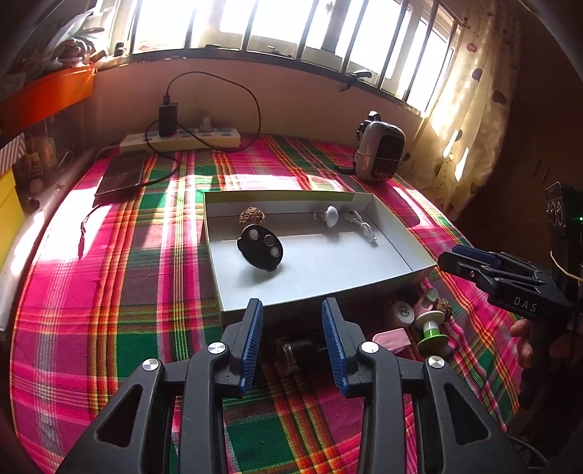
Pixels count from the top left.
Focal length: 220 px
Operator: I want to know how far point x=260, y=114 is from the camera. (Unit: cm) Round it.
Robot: 50 cm
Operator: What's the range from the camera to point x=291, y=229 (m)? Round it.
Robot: 0.27 m
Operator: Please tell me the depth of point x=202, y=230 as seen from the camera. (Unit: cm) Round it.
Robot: 23 cm
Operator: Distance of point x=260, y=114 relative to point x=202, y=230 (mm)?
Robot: 419 mm
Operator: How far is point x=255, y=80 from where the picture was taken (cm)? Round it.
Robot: 43 cm
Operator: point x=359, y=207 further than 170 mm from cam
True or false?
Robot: true
